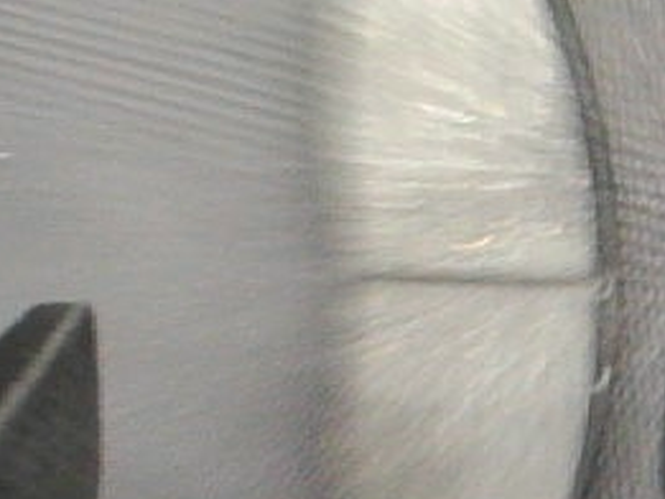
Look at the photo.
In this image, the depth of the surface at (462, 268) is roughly 19.7 centimetres.
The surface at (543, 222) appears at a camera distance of 19.3 centimetres.
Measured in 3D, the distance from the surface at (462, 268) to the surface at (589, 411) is 2.8 centimetres.
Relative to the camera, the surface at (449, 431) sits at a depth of 20.1 centimetres.
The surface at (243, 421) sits 21.1 centimetres from the camera.
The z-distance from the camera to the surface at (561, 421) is 19.5 centimetres.
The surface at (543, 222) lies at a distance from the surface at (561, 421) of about 3.0 centimetres.
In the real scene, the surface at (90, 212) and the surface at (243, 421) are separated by 4.3 centimetres, point to point.
